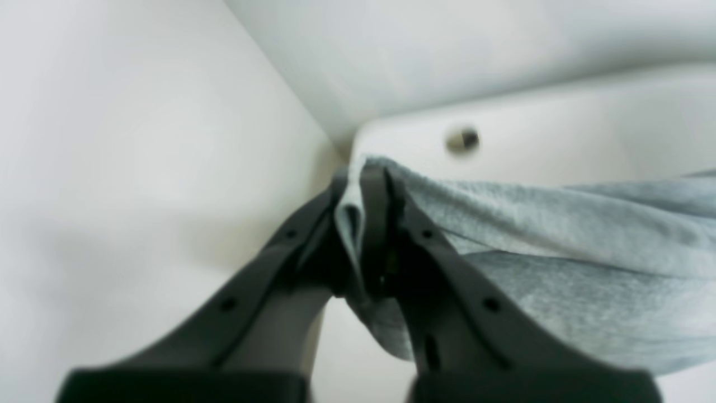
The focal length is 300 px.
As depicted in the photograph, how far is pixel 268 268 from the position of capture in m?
0.073

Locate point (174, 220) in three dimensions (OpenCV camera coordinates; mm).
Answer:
(-301, 26, 483)

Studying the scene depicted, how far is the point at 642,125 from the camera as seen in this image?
0.434 m

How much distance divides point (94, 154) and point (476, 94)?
0.638 metres

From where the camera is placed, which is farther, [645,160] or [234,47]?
[234,47]

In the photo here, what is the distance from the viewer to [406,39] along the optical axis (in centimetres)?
55.5

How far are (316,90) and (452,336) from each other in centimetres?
70.0

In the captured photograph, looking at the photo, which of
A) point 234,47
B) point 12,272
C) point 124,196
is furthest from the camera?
point 234,47

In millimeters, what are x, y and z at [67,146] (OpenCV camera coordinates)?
(-366, -72, 369)

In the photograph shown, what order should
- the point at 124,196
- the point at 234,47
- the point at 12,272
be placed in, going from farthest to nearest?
the point at 234,47, the point at 124,196, the point at 12,272

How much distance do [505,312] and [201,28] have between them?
652mm

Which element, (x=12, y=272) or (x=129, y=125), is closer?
(x=12, y=272)

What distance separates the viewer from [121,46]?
16.73 inches

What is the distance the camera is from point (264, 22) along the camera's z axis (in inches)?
23.00

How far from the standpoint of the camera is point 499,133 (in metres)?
0.541

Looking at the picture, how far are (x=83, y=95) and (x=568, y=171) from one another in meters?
0.678

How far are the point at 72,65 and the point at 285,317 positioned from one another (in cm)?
50.5

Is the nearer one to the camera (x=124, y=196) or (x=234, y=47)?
(x=124, y=196)

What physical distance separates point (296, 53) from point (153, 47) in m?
0.256

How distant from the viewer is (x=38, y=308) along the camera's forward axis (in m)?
0.346

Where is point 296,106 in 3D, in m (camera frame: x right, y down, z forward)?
(-0.156, -0.228, 0.707)

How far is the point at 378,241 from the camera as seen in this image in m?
0.097

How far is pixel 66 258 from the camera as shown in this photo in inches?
14.48
